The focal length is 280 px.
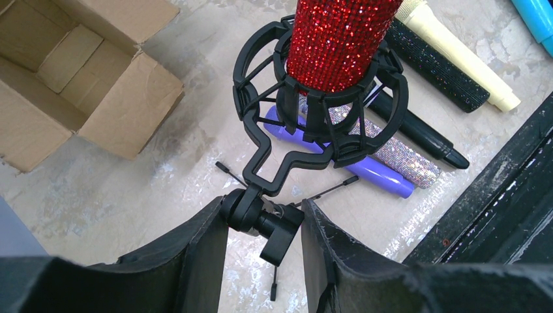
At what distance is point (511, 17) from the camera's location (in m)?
0.452

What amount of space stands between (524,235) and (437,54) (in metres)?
0.287

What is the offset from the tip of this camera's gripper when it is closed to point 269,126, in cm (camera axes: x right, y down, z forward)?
(-0.9, -7.0, 25.5)

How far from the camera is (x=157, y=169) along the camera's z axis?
1.456 feet

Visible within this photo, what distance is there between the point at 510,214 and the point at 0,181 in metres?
0.791

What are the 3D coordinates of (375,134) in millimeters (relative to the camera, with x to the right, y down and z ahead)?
(134, -33, 396)

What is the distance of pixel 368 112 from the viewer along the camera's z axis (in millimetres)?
432

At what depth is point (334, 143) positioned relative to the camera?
134mm

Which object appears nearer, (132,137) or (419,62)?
(132,137)

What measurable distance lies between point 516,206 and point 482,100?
16.0 cm

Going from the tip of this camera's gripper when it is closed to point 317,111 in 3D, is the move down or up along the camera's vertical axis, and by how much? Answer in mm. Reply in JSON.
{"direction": "up", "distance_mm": 47}

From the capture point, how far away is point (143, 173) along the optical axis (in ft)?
1.458

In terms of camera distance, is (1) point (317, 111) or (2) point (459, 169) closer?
(1) point (317, 111)

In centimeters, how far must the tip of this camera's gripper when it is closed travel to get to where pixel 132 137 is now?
26.4

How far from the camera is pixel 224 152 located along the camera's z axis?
1.453 feet

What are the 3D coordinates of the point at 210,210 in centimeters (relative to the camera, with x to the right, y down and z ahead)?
(-2.9, 2.2, 11.6)

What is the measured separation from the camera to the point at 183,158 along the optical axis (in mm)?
445

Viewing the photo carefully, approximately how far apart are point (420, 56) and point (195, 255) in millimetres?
449

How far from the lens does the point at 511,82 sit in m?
0.435

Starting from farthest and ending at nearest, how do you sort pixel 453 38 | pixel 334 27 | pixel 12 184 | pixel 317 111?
1. pixel 12 184
2. pixel 453 38
3. pixel 317 111
4. pixel 334 27

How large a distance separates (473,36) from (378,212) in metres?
0.326

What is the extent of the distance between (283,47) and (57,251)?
1.626 ft

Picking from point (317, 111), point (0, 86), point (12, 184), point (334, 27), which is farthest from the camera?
point (12, 184)

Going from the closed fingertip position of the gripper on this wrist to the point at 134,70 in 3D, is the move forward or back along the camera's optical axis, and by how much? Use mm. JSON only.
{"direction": "forward", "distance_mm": 180}

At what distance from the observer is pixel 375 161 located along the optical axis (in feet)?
1.320

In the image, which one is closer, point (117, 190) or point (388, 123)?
point (388, 123)

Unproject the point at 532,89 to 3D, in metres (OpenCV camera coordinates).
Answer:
(0.391, -0.106, 0.431)
